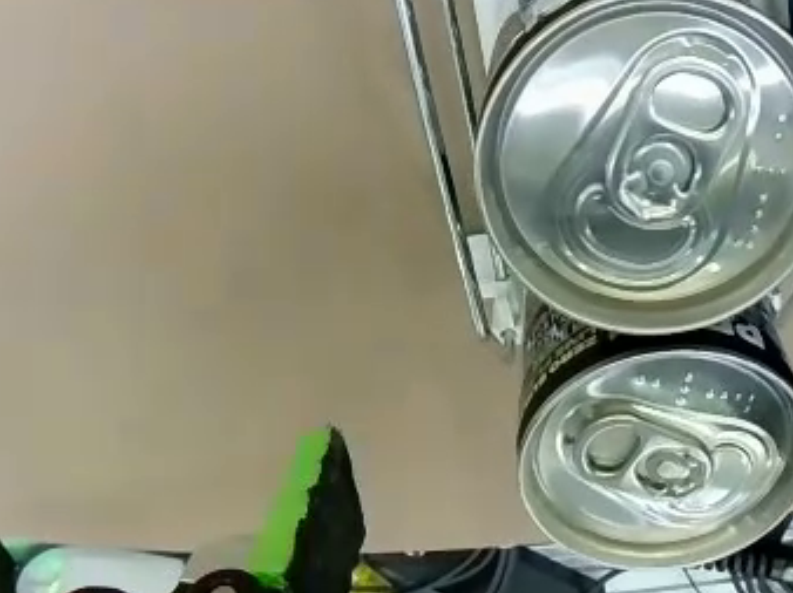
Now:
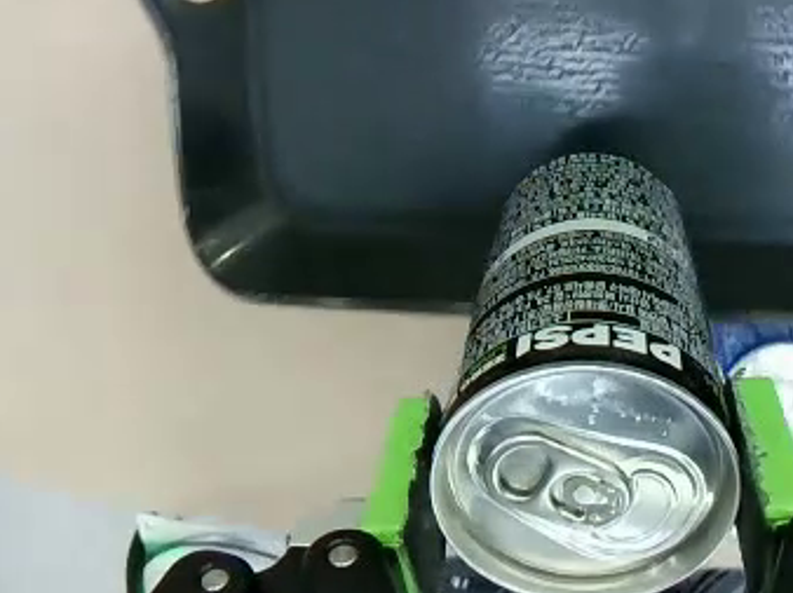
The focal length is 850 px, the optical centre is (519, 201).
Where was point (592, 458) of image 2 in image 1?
moved
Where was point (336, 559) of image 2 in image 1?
on the gripper
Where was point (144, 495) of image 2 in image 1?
out of view
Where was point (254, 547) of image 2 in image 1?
[133, 543]
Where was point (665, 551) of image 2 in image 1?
moved
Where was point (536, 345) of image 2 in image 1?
moved
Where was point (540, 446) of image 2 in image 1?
moved
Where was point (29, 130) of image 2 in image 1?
out of view
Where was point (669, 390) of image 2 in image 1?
moved
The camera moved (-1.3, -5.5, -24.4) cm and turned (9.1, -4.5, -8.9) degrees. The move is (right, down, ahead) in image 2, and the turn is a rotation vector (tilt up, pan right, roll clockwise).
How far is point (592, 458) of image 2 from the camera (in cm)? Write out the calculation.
Match in image 1: it moved, so can't triangulate
Depth ~ 12.6 cm
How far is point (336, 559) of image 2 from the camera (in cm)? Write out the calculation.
Match in image 1: it moves with the camera, so can't triangulate
Depth ~ 10.5 cm
